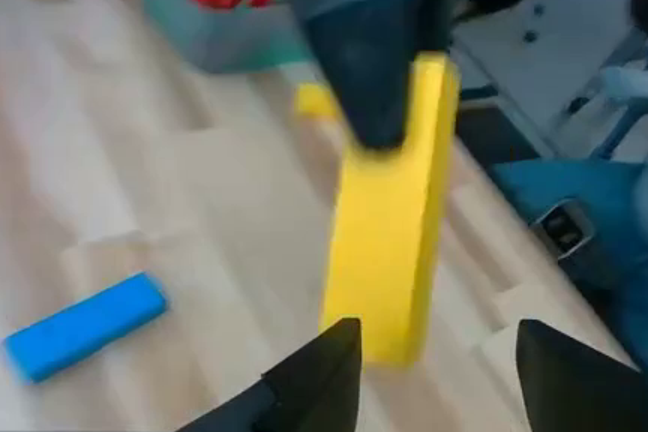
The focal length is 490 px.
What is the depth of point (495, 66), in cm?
243.9
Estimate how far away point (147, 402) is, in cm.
26.5
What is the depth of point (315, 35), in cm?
12.4
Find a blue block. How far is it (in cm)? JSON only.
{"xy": [71, 335], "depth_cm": 25.5}
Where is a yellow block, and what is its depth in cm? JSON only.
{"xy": [387, 216], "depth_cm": 13.0}
